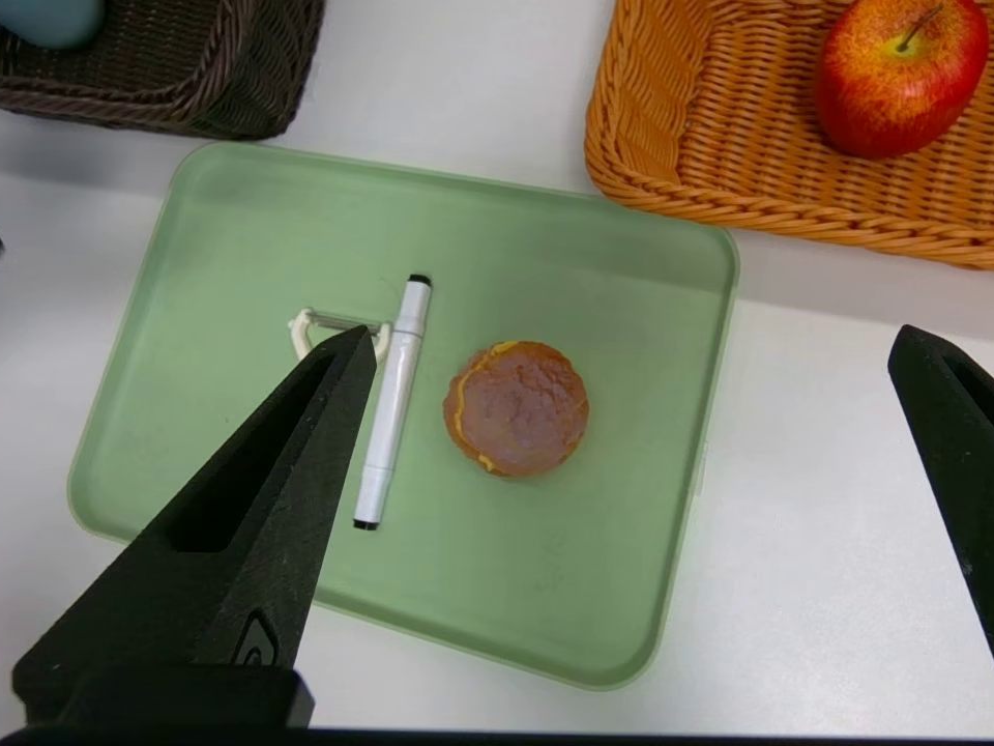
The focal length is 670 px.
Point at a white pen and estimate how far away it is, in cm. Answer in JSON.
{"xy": [407, 330], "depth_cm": 40.4}
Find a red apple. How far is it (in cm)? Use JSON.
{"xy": [904, 45], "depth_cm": 31.8}
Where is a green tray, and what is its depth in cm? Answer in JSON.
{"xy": [513, 568], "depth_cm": 37.8}
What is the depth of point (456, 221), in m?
0.429
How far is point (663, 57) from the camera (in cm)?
37.4
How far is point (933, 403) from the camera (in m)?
0.100
